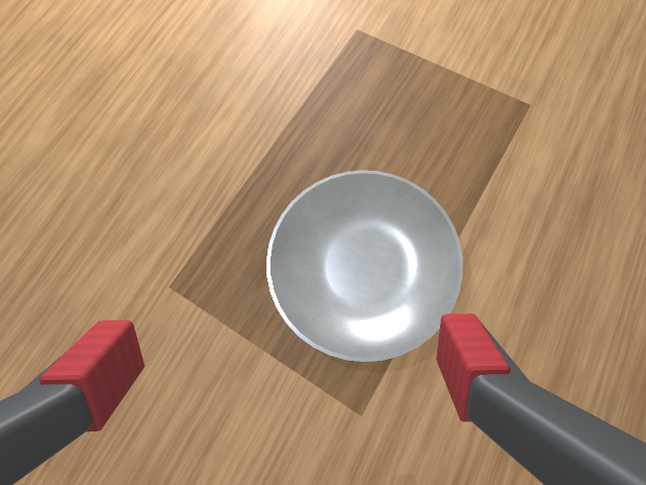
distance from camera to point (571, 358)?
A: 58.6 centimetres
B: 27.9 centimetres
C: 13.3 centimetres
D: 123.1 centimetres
B
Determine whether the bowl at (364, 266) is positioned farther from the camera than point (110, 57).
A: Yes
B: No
B
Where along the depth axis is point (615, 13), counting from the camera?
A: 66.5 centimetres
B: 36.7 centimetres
B
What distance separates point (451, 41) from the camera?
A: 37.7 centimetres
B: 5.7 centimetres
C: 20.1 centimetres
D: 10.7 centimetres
A
